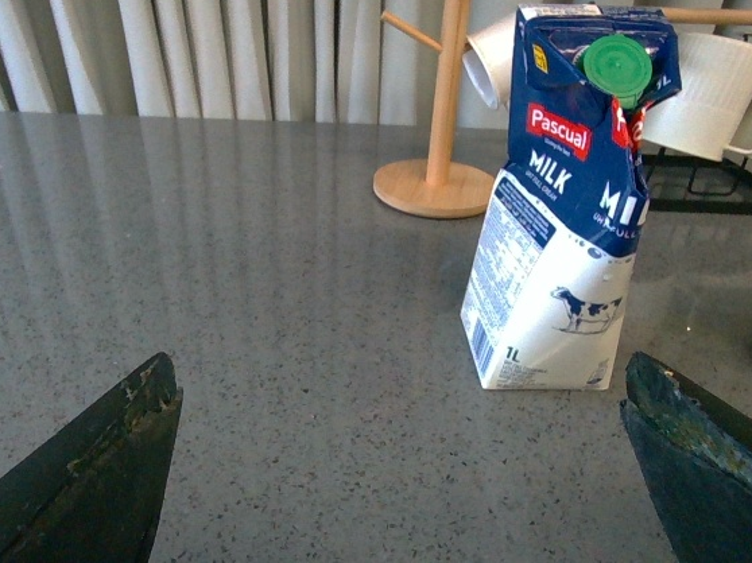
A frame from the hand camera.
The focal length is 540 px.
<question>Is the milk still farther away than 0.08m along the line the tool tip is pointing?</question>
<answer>yes</answer>
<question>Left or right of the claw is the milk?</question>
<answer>right</answer>
